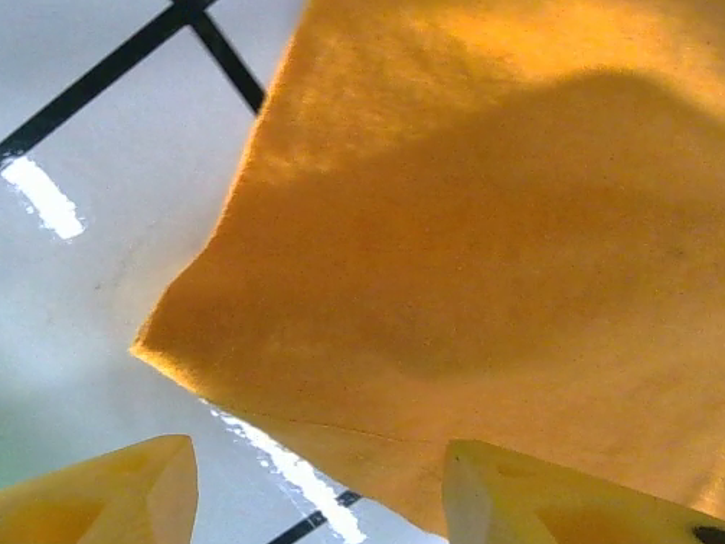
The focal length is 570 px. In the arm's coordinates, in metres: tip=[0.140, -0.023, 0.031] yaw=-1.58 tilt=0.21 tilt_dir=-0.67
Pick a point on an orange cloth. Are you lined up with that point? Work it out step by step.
Orange cloth: at (495, 233)
Spot straight below the gripper: (307, 405)
Offset right in the image ≈ 0.038 m
Offset up in the image ≈ 0.031 m
Image right, in the arm's axes = (cos(yaw), sin(yaw)) = (cos(-1.58), sin(-1.58)) = (-0.009, -1.000)
Image up, in the arm's axes = (-sin(yaw), cos(yaw)) = (1.000, -0.009)
Move = offset right * image right + offset up * image up = 0.038 * (-0.009, -1.000) + 0.031 * (1.000, -0.009) = (0.031, -0.038) m
Goal = tip + move = (0.140, -0.023) + (0.031, -0.038) = (0.171, -0.061) m
Distance to move = sqrt(0.031^2 + (-0.038)^2) = 0.049 m
Lined up (within 0.02 m)? 0.049 >= 0.02, so no
